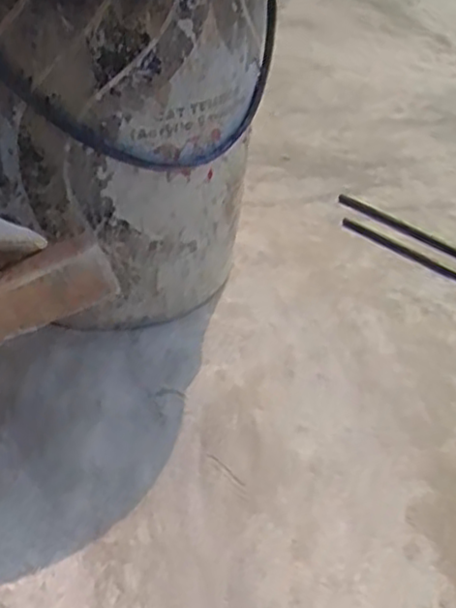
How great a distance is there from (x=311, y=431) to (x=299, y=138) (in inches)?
20.60

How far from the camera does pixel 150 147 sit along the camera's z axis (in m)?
0.58

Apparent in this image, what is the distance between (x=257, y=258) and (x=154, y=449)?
28.5cm

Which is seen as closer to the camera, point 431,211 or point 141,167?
point 141,167

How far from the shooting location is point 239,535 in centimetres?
56.5

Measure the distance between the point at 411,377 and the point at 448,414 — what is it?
0.157 feet

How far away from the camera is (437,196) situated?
37.02 inches

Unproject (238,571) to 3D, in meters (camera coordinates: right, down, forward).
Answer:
(0.008, 0.191, 0.545)

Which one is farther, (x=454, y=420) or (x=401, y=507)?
(x=454, y=420)

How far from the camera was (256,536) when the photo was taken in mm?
565

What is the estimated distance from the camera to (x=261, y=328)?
737 mm

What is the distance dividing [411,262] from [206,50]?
379mm

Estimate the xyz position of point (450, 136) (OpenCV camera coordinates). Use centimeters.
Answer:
(33.5, -25.3, 109.0)

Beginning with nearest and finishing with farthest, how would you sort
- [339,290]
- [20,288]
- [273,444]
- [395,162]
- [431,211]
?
1. [20,288]
2. [273,444]
3. [339,290]
4. [431,211]
5. [395,162]

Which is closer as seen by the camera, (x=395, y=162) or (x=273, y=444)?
(x=273, y=444)

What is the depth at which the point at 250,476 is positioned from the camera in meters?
0.60

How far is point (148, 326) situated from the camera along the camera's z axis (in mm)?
722

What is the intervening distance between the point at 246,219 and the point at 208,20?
35.2 cm

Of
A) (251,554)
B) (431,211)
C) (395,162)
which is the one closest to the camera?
(251,554)

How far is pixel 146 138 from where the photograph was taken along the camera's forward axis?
57.9 cm

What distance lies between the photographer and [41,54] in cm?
52.2

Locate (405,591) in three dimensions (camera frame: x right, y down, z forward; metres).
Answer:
(0.124, 0.201, 0.536)

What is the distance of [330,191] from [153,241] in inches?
14.50
